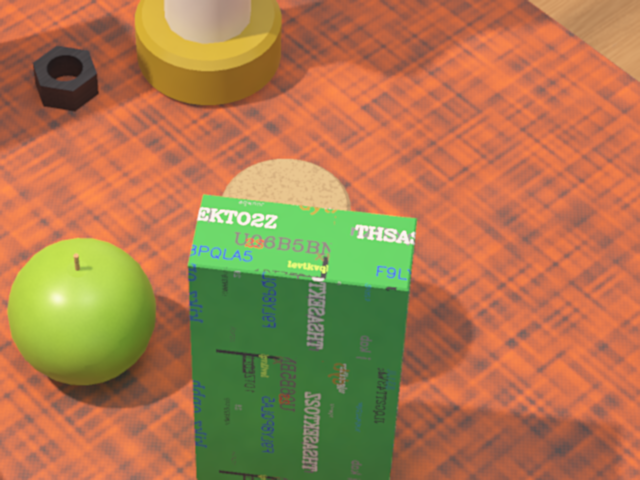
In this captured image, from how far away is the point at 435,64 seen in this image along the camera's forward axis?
111.2cm

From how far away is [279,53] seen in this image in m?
1.097

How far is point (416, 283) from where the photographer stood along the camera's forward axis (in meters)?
1.010

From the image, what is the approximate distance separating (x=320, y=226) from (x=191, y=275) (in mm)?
58

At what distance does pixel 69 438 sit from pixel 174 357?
69mm

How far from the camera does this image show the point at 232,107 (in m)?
1.087

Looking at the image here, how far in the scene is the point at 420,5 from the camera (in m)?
1.143

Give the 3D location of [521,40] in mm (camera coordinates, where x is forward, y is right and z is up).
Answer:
(1127, 117, 115)

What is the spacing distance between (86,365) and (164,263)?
10.5cm

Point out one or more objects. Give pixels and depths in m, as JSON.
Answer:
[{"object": "box", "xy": [297, 339], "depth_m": 0.834}]

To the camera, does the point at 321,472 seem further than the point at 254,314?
Yes

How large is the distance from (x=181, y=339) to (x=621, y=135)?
0.279 m

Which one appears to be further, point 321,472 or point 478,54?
point 478,54

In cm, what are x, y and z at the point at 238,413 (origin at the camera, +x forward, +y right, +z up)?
(88.2, -3.7, -7.9)

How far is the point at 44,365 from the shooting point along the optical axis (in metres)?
0.931

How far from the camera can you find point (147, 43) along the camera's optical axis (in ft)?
3.514

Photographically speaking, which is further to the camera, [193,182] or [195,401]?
[193,182]

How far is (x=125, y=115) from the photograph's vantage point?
1.080 meters
